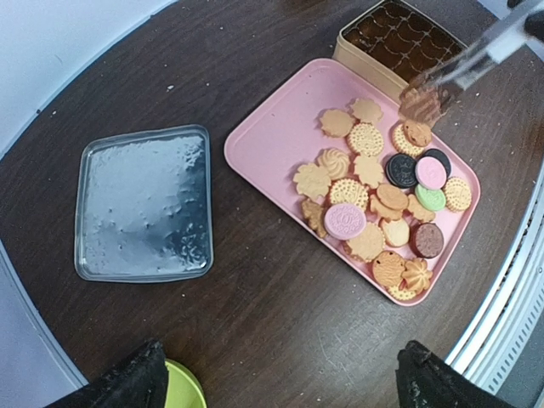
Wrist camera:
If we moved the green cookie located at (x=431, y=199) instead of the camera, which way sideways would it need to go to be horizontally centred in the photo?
Left
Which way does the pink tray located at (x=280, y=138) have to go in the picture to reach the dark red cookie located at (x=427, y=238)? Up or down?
Down
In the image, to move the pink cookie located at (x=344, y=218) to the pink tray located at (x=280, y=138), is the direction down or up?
Up
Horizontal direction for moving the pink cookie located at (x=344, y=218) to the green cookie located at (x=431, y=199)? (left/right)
Right
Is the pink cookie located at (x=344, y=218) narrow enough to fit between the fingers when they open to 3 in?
Yes
